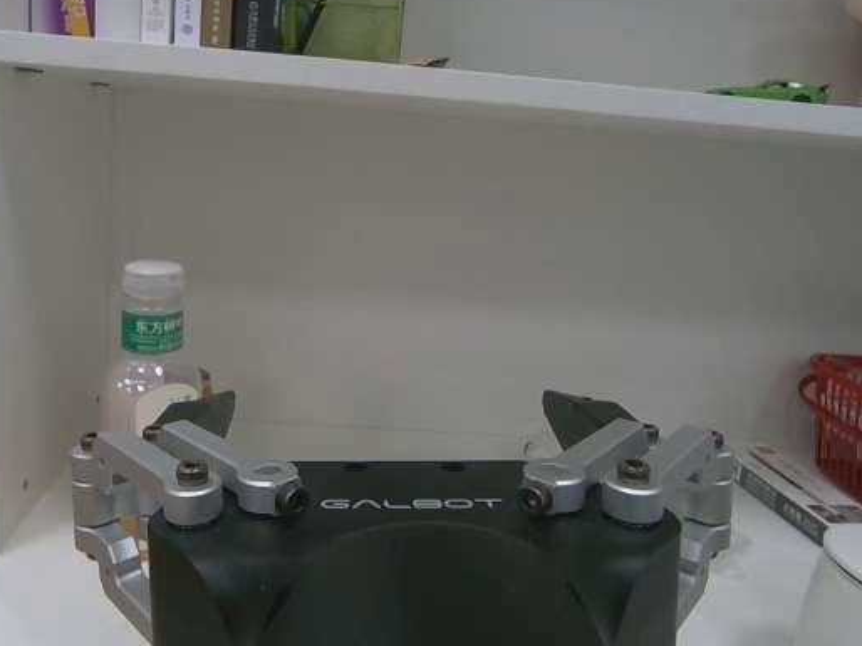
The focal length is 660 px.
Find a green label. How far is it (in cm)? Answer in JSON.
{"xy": [150, 334], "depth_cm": 43.8}
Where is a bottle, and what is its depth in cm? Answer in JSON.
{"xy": [359, 20], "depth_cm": 50.3}
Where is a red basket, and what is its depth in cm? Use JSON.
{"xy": [847, 386], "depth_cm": 61.7}
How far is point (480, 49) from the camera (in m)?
0.631
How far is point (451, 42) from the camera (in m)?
0.629
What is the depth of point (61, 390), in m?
0.548
